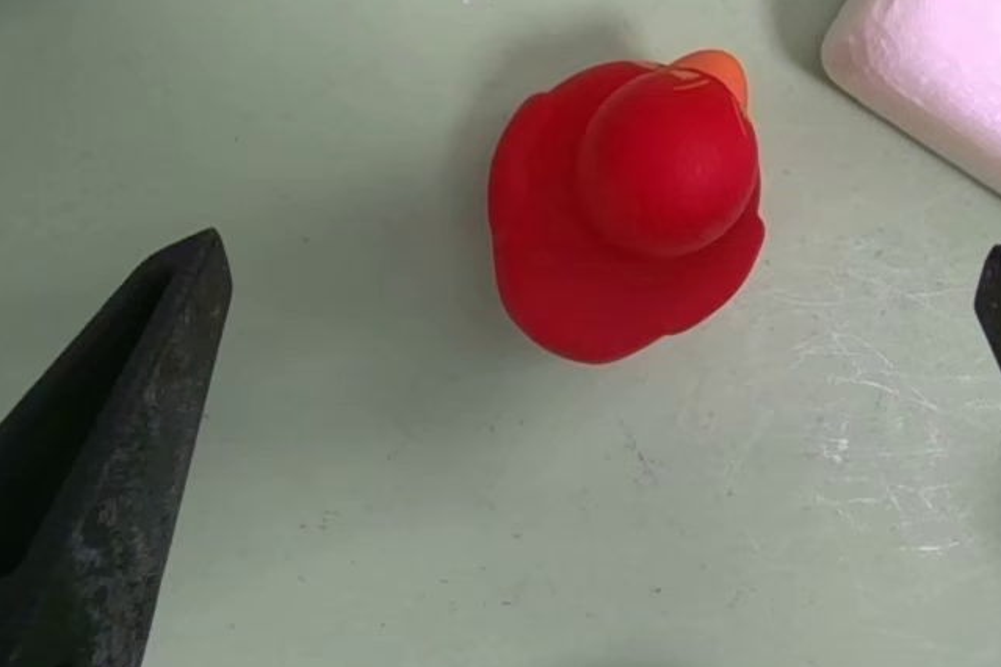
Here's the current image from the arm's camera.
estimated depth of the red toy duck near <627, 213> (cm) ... 15
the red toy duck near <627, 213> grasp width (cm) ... 4
